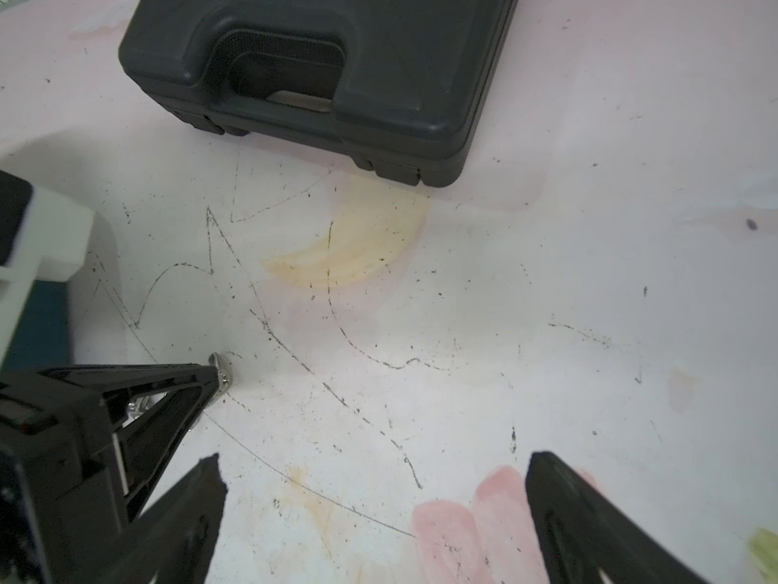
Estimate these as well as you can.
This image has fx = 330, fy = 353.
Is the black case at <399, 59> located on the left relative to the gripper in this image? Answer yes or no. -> no
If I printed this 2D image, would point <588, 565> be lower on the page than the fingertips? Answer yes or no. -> Yes.
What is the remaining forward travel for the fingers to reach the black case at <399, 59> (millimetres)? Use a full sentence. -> Along the tool axis, the black case at <399, 59> sits beyond the tool tip by 128 mm.
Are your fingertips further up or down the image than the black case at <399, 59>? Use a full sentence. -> In the image, the fingertips appear further down.
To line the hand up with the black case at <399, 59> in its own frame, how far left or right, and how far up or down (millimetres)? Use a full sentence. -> To line the gripper up with the black case at <399, 59> in its own frame, it should move 11 mm right and 109 mm up.
